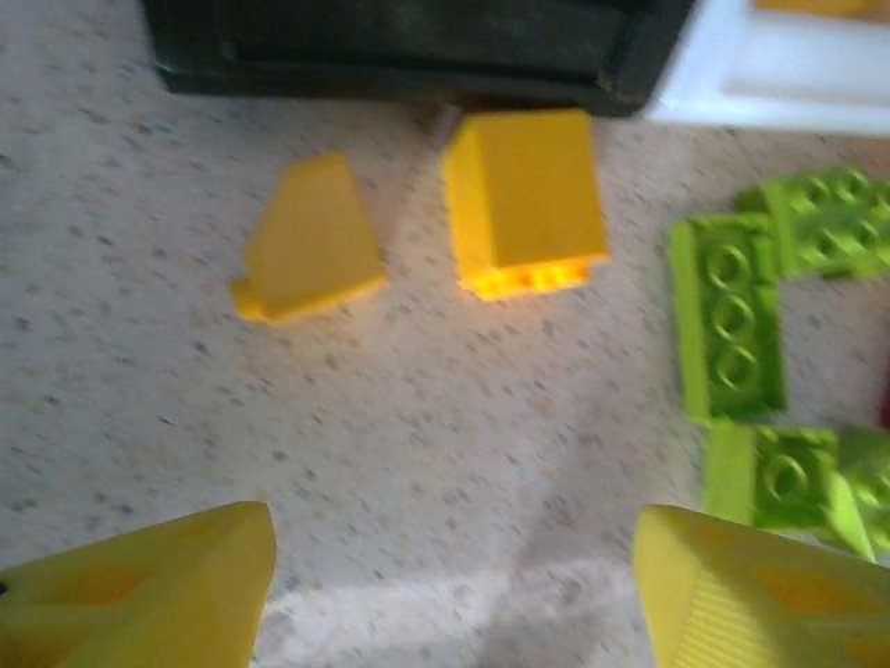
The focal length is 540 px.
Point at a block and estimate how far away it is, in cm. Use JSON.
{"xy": [526, 202], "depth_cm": 13.1}
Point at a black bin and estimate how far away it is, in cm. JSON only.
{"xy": [417, 49], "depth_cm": 12.3}
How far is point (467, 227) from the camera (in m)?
0.144
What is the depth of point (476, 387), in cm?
16.0
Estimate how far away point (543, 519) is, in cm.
16.4
